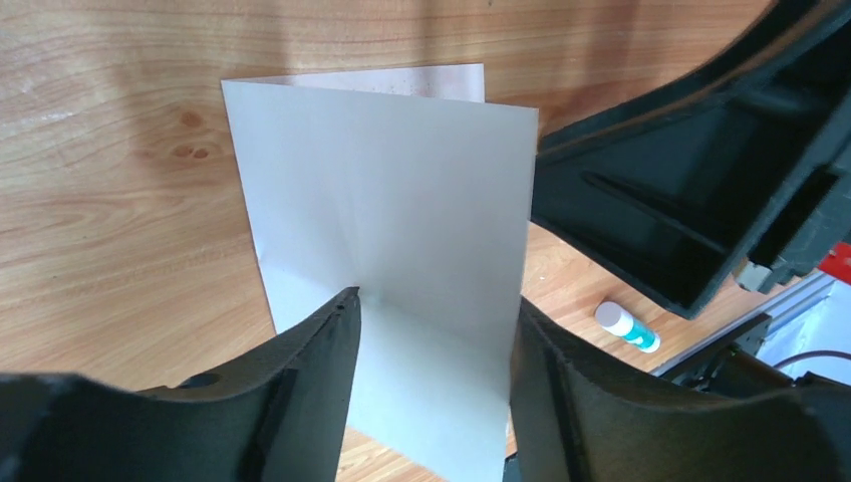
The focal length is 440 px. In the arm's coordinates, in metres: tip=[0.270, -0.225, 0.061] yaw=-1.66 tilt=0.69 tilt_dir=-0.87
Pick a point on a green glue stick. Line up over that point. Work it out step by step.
Green glue stick: at (615, 320)
Going straight down, the gripper lands at: (429, 295)
Offset right in the image ≈ 0.177 m
Offset up in the image ≈ -0.095 m
Image right, in the arm's axes = (cos(yaw), sin(yaw)) = (cos(-1.66), sin(-1.66)) = (-0.089, -0.996)
Image up, in the arm's axes = (-sin(yaw), cos(yaw)) = (0.996, -0.089)
Move = offset right × image right + offset up × image up = 0.177 × (-0.089, -0.996) + (-0.095) × (0.996, -0.089) = (-0.110, -0.168) m
New position = tip + move = (0.270, -0.225) + (-0.110, -0.168) = (0.160, -0.393) m
Distance to move = √((-0.110)² + (-0.168)²) = 0.201 m
Lined up to begin with (within 0.02 m)? 0.201 ≥ 0.02, so no
